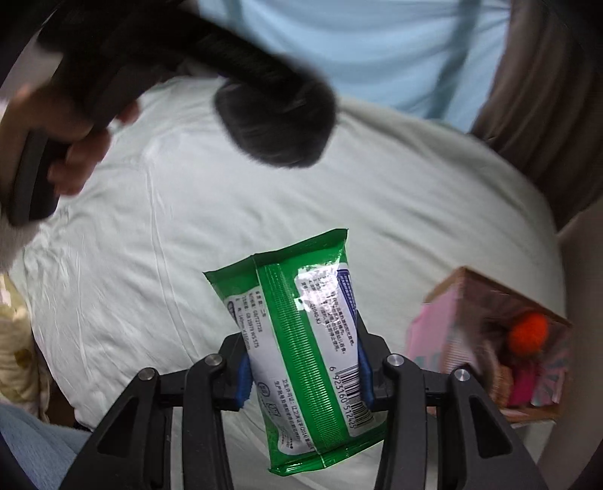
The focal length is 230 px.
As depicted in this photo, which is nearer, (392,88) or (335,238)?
(335,238)

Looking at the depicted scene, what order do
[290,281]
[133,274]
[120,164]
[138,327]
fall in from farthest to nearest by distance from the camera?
[120,164]
[133,274]
[138,327]
[290,281]

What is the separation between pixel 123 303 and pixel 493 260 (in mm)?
691

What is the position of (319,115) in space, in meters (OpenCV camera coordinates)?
(0.012, -0.095, 0.134)

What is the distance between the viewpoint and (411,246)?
14.21 inches

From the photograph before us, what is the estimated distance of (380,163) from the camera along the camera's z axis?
1.504 ft

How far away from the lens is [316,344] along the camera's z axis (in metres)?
0.09

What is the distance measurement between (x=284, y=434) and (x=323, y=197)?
1.252ft

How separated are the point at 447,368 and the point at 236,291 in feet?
1.04

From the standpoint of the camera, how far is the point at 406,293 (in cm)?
32.4

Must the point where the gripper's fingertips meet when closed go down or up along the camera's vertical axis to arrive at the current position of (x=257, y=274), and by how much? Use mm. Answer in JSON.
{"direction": "up", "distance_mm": 29}

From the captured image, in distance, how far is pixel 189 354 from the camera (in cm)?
27.6

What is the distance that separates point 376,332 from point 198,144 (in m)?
0.57

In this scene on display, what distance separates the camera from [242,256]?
0.35 m

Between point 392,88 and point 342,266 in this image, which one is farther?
point 392,88

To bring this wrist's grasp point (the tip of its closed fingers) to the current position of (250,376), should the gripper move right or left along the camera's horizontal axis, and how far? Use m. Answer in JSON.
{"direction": "left", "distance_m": 0.022}

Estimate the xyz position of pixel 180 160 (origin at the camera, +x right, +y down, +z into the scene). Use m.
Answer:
(-0.292, -0.234, 0.468)

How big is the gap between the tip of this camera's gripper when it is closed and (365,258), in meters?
0.25

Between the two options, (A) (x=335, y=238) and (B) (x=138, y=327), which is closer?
(A) (x=335, y=238)

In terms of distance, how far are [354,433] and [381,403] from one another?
0.085ft

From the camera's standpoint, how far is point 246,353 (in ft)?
0.29

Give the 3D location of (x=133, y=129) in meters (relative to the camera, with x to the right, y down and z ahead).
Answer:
(-0.627, -0.479, 0.591)

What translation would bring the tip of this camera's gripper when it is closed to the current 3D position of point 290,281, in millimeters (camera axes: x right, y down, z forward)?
(-6, -26, -28)

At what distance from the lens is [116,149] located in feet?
1.75

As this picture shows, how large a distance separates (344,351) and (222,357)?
48 millimetres

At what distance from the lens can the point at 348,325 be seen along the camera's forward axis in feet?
0.30

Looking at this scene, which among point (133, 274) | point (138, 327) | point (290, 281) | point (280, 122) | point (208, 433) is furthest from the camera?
point (133, 274)
